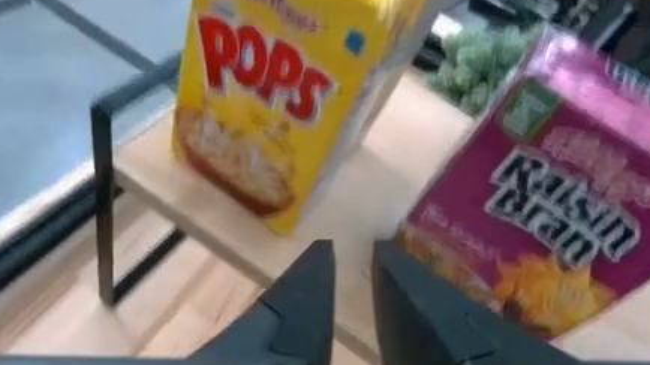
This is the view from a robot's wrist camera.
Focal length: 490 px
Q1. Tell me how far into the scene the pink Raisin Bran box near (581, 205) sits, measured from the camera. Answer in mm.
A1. 154

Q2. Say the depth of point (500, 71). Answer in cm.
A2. 47.1

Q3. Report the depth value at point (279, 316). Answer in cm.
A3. 6.9

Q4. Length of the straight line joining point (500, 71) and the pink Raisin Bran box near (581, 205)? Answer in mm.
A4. 349

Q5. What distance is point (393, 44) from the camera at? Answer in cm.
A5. 16.8

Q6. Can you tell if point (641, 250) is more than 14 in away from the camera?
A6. No.

